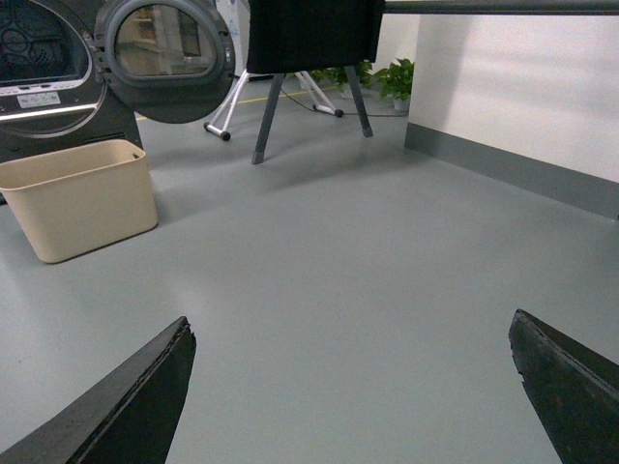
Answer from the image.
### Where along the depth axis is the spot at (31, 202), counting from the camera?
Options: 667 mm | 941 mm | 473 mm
941 mm

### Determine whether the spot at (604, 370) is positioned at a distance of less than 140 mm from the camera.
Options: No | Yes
Yes

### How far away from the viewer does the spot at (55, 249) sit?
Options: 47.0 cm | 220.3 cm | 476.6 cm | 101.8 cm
101.8 cm

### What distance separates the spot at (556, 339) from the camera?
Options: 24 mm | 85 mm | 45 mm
85 mm

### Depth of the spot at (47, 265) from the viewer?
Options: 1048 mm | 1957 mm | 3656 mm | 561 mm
1048 mm

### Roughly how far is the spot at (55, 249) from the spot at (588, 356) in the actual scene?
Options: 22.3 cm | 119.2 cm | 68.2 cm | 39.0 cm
119.2 cm

